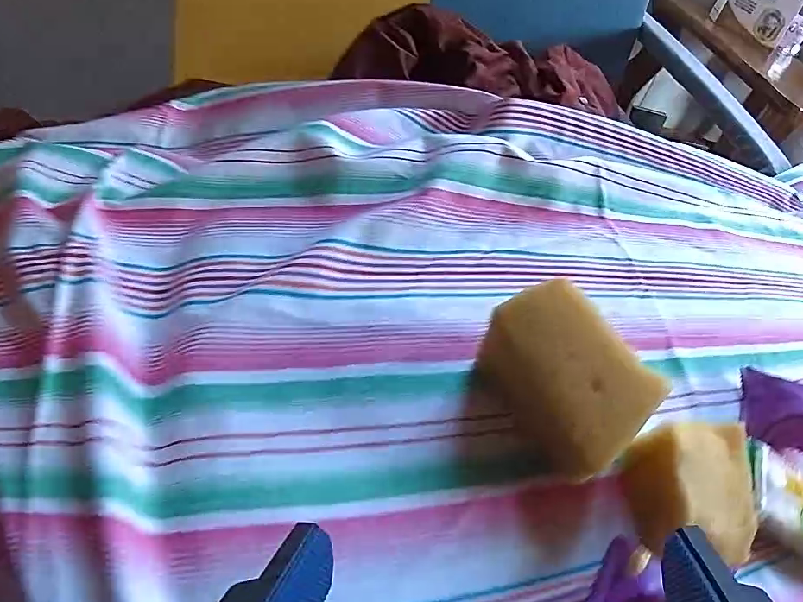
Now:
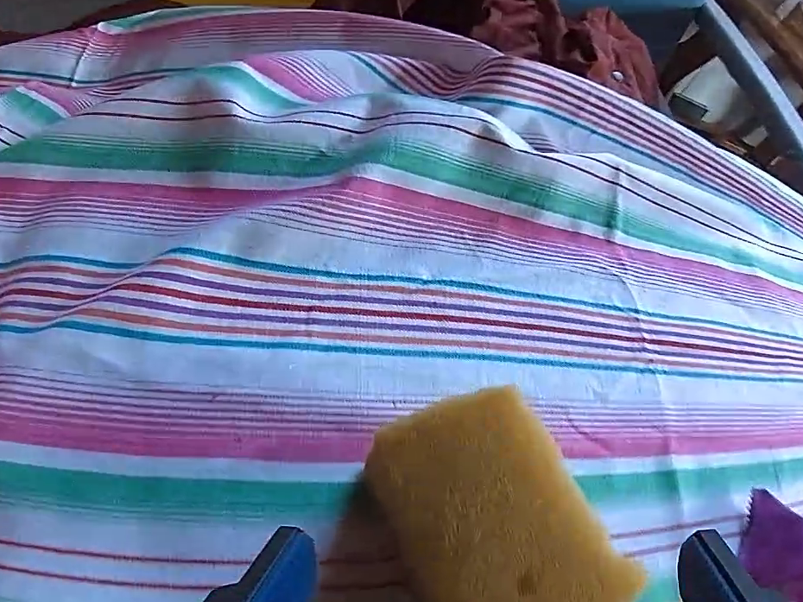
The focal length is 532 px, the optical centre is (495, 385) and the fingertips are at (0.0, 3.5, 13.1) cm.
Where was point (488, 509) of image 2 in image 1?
[565, 346]
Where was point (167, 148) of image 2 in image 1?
[290, 181]
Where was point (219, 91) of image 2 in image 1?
[318, 141]
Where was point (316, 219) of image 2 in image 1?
[408, 219]
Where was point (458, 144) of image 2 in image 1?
[490, 162]
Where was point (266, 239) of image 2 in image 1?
[380, 232]
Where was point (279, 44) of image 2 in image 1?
[331, 108]
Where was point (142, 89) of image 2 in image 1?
[254, 143]
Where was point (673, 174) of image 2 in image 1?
[640, 165]
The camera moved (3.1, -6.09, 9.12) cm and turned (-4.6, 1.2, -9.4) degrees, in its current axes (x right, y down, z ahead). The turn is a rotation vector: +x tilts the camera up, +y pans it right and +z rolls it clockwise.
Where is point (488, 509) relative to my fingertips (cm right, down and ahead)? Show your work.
In image 1: (565, 346)
Lens distortion: small
Without the rotation = (565, 346) rotated by (4.6, -1.2, 9.4) degrees = (563, 314)
Shift in y = 314 − 509 = -195 px
Pixels from centre = 314 − 385 = -71 px
Depth = (focal length × move down − pixels from centre × move ahead) ÷ shift = (532 × (-6.09) − (-71) × 9.12) ÷ (-195) = (-3239.88 − (-647.52)) ÷ (-195) = -2592.36 ÷ (-195) = 13.3 cm
Right of the camera = (x − centre x) × depth ÷ focal length = (488 − 495) × 13.3 ÷ 532 = -0.2 cm
Down from the camera = (y − centre y) × depth ÷ focal length = (509 − 385) × 13.3 ÷ 532 = 3.1 cm
From the fingertips = (right, down, depth) − fingertips = (-0.2, 3.1, 13.3) − (0.0, 3.5, 13.1) = (-0.2, -0.4, 0.2) cm
Between the fingers? yes
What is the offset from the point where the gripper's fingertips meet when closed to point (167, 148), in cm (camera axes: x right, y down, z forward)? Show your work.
In image 1: (290, 181)
Lens distortion: too large to triangulate
Estimated depth ≈ 16.8 cm
Right of the camera ≈ -13.1 cm
Down from the camera ≈ -9.5 cm
From the fingertips = (right, down, depth) − fingertips = (-13.1, -9.5, 16.8) − (0.0, 3.5, 13.1) = (-13.1, -13.0, 3.7) cm
Between the fingers? no
